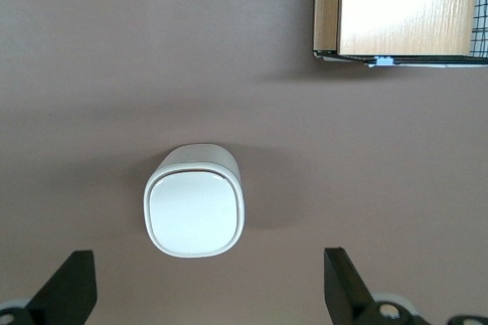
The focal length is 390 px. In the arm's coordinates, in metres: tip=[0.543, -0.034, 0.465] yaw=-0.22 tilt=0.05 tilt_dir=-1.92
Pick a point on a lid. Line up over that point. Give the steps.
Lid: at (194, 217)
Spot straight below the gripper: (234, 94)
Gap right in the image ≈ -0.055 m
Gap up in the image ≈ -0.145 m
Image right, in the arm's axes = (cos(yaw), sin(yaw)) = (cos(-0.22), sin(-0.22)) = (0.976, -0.218)
Image up, in the arm's axes = (-sin(yaw), cos(yaw)) = (0.218, 0.976)
Move = gap right × image right + gap up × image up = -0.055 × (0.976, -0.218) + (-0.145) × (0.218, 0.976) = (-0.085, -0.130) m
Goal = tip + move = (0.543, -0.034) + (-0.085, -0.130) = (0.458, -0.164) m
Distance to move = √((-0.085)² + (-0.130)²) = 0.155 m
Lined up before moving (within 0.02 m)? 0.155 ≥ 0.02, so no
